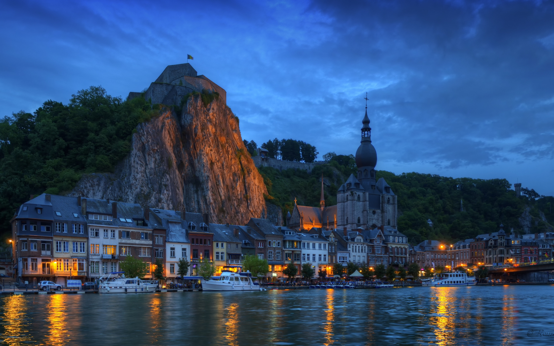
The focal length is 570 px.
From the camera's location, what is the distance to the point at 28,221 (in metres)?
66.7

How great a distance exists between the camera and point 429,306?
44562 millimetres

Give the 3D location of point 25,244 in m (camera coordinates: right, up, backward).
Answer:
(-29.48, -8.41, -66.31)

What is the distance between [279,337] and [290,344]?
226 centimetres

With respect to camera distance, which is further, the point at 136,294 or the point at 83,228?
the point at 83,228

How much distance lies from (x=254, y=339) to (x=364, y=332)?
594cm

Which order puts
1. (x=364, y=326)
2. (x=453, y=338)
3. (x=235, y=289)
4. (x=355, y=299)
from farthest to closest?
1. (x=235, y=289)
2. (x=355, y=299)
3. (x=364, y=326)
4. (x=453, y=338)

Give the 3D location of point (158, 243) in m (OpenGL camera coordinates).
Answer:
(-16.61, -9.90, -79.50)

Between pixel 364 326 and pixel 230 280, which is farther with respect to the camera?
pixel 230 280

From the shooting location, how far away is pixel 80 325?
97.1 feet

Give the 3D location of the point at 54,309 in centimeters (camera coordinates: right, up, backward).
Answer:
(-1512, -930, -3841)

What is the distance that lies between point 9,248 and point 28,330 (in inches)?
2244

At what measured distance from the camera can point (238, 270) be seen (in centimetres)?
7775

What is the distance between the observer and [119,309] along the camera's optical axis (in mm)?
39594

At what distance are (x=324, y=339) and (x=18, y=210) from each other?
5848 centimetres

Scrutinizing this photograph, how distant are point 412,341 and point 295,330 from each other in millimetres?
6126

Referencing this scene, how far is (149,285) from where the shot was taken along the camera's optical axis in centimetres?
6531

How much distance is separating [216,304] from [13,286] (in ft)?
101

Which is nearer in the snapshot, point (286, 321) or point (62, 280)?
point (286, 321)

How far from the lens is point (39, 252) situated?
67.1 meters

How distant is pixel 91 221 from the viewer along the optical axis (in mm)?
72938

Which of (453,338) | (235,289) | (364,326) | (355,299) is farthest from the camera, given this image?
(235,289)

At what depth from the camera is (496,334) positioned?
26938 millimetres
